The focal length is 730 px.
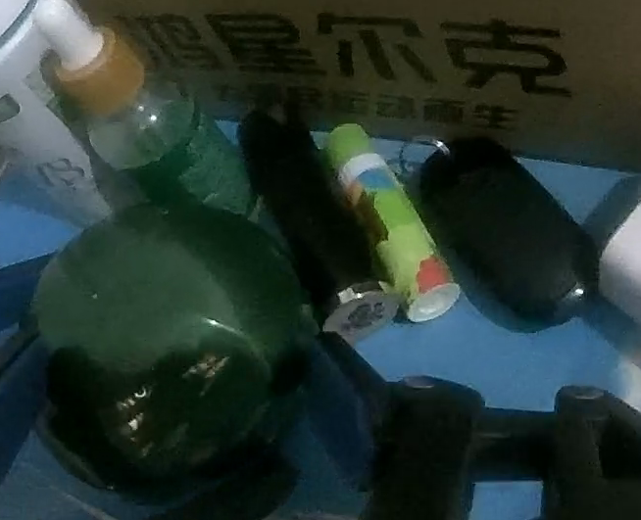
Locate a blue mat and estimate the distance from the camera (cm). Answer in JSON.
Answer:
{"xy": [518, 370], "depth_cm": 17.0}

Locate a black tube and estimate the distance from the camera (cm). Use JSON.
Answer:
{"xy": [302, 200], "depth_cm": 19.2}

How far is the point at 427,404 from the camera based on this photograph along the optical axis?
0.092 metres

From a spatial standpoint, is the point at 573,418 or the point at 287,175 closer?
the point at 573,418

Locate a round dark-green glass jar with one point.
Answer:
(165, 277)

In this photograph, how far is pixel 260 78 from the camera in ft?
0.658

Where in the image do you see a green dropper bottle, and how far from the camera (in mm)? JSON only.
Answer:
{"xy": [124, 113], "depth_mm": 164}

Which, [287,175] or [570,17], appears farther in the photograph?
[287,175]

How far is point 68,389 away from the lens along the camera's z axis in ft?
0.377

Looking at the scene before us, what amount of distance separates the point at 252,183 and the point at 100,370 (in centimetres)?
9.8

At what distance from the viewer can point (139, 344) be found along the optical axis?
0.116m

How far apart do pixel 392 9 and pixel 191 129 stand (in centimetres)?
5.8

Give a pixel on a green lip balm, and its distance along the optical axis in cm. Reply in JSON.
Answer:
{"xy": [384, 229], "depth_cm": 18.4}

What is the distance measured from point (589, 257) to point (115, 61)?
0.402 ft

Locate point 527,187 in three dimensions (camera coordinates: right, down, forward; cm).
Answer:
(5.3, -1.7, 17.9)

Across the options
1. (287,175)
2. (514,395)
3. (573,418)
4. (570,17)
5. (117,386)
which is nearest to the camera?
(573,418)

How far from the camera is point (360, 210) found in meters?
0.191

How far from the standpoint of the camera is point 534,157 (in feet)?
0.626

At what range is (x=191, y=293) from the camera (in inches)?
4.74

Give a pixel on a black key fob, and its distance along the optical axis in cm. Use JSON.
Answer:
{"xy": [507, 229], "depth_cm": 17.6}

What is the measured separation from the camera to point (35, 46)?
0.543 feet

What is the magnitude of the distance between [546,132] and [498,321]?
0.161 ft

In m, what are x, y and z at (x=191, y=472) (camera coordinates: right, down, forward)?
(-0.021, 0.036, 0.117)
